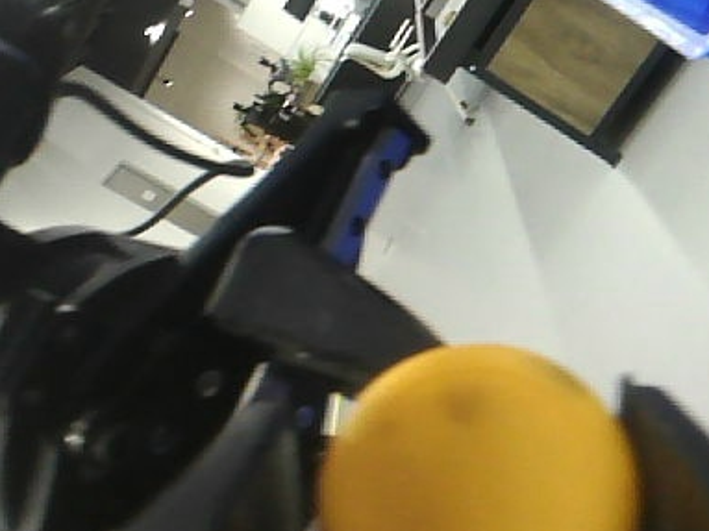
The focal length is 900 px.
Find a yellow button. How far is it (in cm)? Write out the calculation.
Position in the image: (480, 491)
Endpoints: (321, 510), (637, 510)
Size in pixels = 637 - 321 = 316 px
Real size ≈ 3.6 cm
Depth = focal length * real size / size in pixels = 900 * 3.6 / 316 = 10.3 cm
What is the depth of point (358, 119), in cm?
20.3
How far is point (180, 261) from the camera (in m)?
0.183
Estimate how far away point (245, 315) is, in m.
0.163
